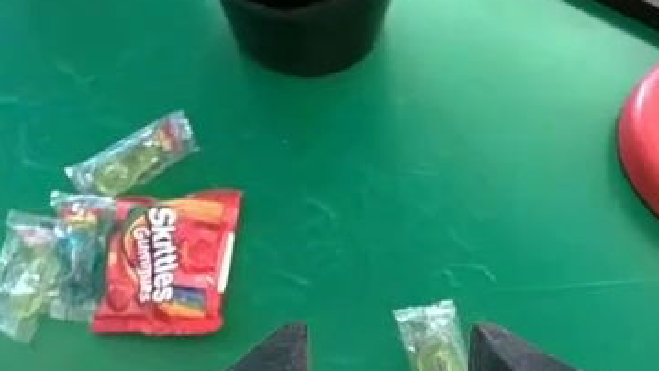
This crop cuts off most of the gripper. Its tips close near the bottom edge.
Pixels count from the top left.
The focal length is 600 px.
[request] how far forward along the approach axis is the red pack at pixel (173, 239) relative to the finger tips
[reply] 237 millimetres.
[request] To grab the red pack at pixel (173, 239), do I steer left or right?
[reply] Left.
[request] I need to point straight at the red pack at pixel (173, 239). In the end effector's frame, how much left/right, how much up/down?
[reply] 114 millimetres to the left, then 60 millimetres down.
